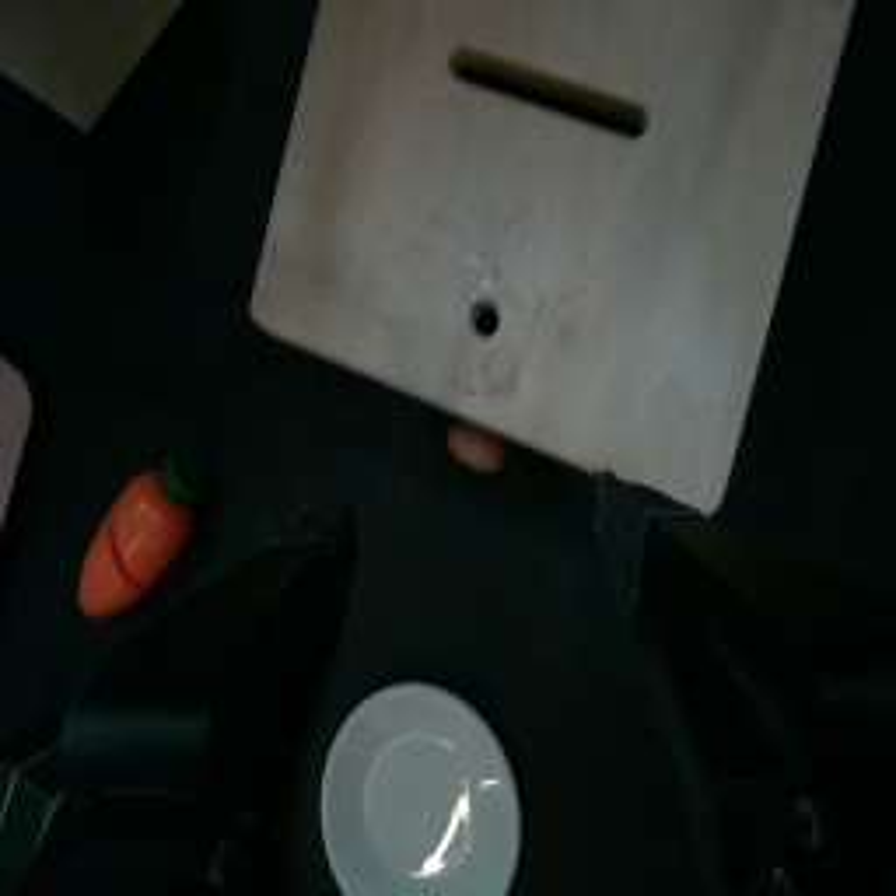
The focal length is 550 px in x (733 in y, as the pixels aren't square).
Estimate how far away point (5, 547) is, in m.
0.305
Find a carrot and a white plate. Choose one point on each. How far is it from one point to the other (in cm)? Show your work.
Carrot: pixel (134, 537), depth ≈ 25.8 cm
White plate: pixel (418, 789), depth ≈ 26.3 cm
Gap in the image plane ≈ 16.2 cm
Depth gap = 26.3 − 25.8 = 0.5 cm
Straight-line distance = √(gap in the image plane² + depth gap²) = √(16.2² + 0.5²) = 16.2 cm
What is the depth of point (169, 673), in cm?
7.4
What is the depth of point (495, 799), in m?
0.254
